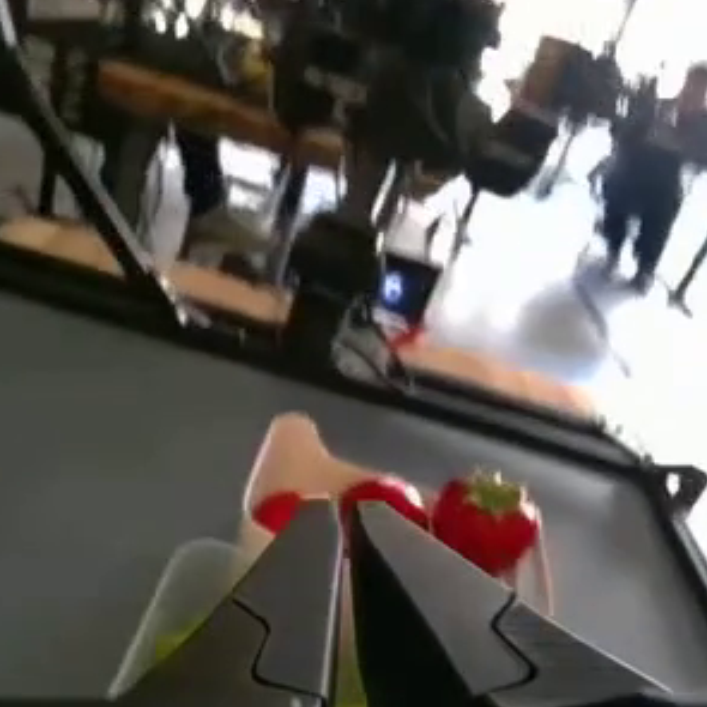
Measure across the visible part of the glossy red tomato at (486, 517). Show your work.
Real span ≈ 6.9 cm
Opposite edges: (443, 487), (530, 548)
Span in the image = √((530 − 443)² + (548 − 487)²) = 106 px
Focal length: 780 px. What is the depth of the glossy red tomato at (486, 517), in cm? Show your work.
Distance = focal length × real span / span in the image = 780 × 6.9 / 106 = 50.8 cm
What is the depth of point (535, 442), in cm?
80.1
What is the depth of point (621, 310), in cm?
445.6
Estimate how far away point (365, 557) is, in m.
0.09
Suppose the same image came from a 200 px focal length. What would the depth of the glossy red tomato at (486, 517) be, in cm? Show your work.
Distance = focal length × real span / span in the image = 200 × 6.9 / 106 = 13.0 cm
